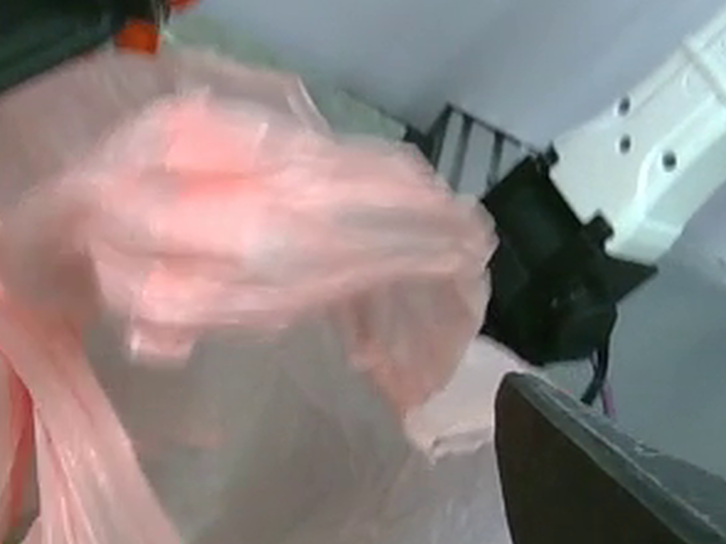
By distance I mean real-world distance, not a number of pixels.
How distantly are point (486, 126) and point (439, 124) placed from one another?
0.133 ft

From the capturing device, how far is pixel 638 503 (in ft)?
0.323

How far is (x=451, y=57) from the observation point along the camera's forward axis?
776mm

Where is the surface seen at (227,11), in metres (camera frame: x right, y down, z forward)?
(-0.109, -0.208, 0.763)

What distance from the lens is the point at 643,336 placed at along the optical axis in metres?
0.715

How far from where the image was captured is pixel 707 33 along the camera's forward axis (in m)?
0.438

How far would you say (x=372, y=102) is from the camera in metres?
0.808

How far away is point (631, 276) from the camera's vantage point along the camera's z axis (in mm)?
481

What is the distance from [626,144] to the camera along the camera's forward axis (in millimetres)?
459

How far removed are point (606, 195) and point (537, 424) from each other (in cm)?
34.2

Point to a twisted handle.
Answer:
(50, 491)

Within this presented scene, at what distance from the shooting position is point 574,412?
0.127 m

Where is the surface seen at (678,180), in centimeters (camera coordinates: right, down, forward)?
(13.8, -4.0, 44.5)
